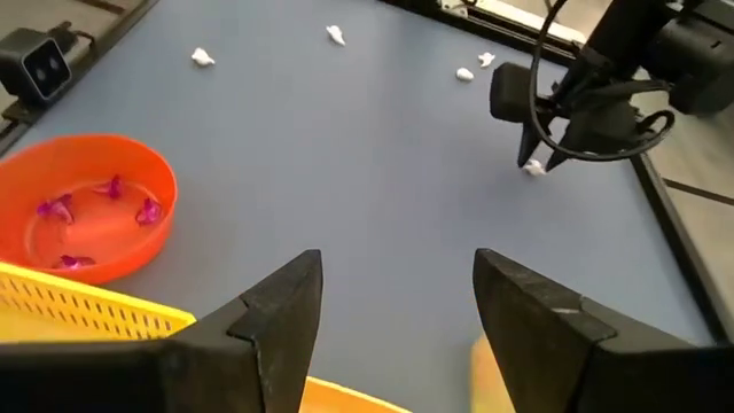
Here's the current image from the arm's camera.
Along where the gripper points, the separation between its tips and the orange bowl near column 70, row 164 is 190 millimeters.
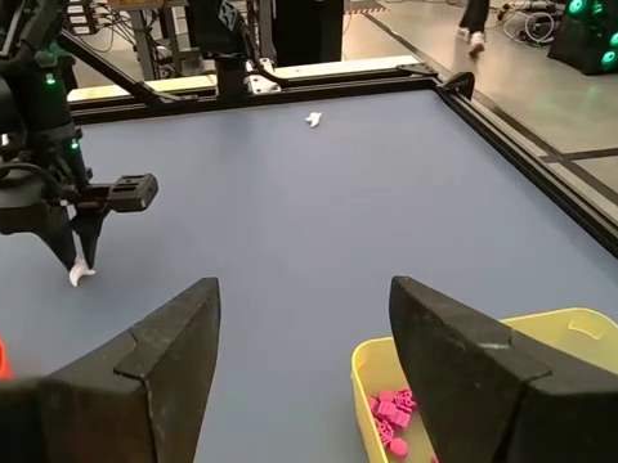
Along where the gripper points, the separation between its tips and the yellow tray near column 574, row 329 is 163 millimeters.
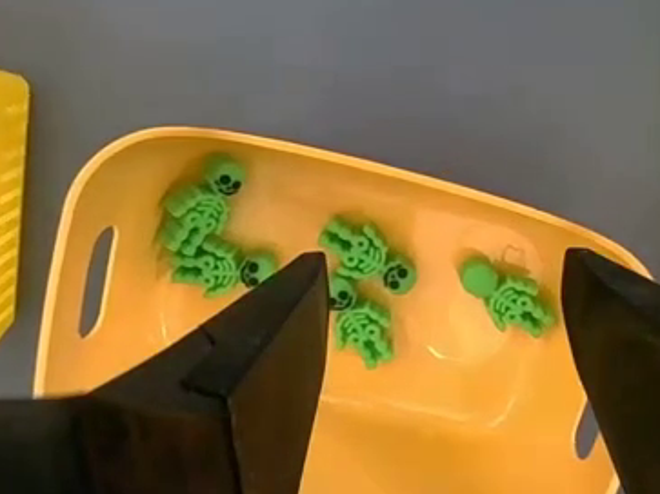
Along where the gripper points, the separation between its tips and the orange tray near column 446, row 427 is 69 millimeters.
